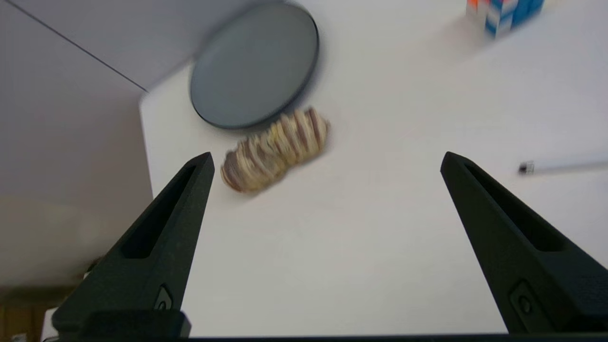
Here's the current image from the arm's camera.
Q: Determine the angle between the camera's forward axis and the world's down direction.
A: 30 degrees
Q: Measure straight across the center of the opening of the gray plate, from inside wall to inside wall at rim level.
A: 19.7 centimetres
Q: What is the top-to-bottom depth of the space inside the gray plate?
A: 1.7 centimetres
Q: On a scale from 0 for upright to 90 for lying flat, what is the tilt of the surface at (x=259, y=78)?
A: 89 degrees
